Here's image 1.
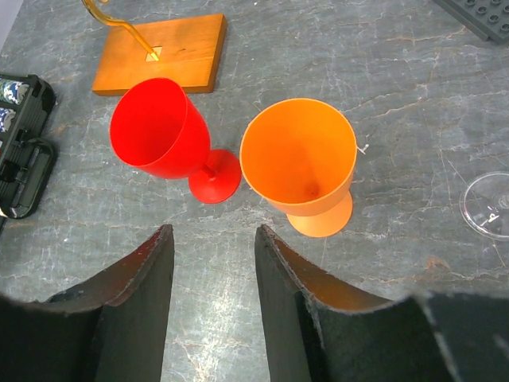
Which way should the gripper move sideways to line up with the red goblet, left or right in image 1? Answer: left
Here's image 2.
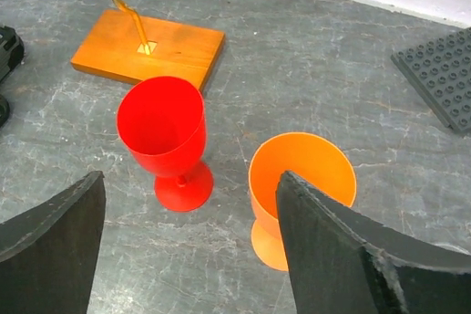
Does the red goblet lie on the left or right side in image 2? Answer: left
